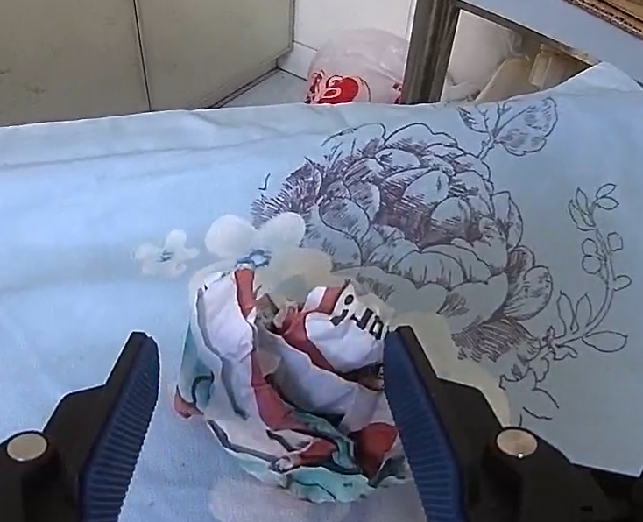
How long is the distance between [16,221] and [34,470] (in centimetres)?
15.1

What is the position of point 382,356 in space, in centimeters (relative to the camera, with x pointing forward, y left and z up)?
(12.3, -1.4, -2.2)

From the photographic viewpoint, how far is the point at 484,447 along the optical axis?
8.3cm

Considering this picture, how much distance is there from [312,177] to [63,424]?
0.146m

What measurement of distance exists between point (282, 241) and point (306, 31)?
0.936 m

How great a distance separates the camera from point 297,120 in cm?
22.9

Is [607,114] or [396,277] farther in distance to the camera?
[607,114]

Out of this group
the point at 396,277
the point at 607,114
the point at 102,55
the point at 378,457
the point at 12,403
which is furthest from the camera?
the point at 102,55

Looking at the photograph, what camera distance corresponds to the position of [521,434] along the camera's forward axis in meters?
0.082

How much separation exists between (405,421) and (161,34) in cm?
80.0

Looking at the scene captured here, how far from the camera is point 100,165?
0.672ft

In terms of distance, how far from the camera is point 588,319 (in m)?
0.193

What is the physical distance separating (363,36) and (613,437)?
0.844m

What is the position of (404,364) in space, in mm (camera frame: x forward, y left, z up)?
(108, -17, -21)

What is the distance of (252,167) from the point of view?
210 mm

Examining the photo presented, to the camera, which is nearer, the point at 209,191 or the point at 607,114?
the point at 209,191

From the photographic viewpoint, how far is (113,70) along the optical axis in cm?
72.1

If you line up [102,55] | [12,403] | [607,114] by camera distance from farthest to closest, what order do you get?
1. [102,55]
2. [607,114]
3. [12,403]

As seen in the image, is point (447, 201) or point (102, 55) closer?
point (447, 201)

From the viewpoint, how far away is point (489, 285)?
19.9cm

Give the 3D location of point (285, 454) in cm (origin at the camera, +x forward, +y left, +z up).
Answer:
(12.6, 0.8, -4.8)

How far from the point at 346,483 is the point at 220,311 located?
0.178 feet

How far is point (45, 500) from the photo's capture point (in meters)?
0.068
